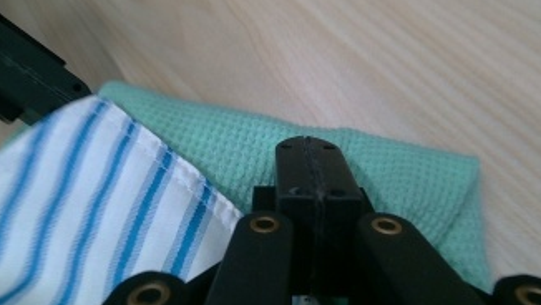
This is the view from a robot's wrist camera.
Need depth of the spot at (433, 231) from the camera. Tell me briefly.
Answer: That's 3.6 in.
Tell me the distance from the viewpoint to the spot at (115, 141). Tell me briefly.
Answer: Around 4.6 in.
Tell me the distance from the viewpoint to the spot at (274, 199). Tell me briefly.
Answer: It's about 3.4 in away.
Quick one: depth of the spot at (342, 196)? Tell me briefly.
Answer: Around 2.9 in.
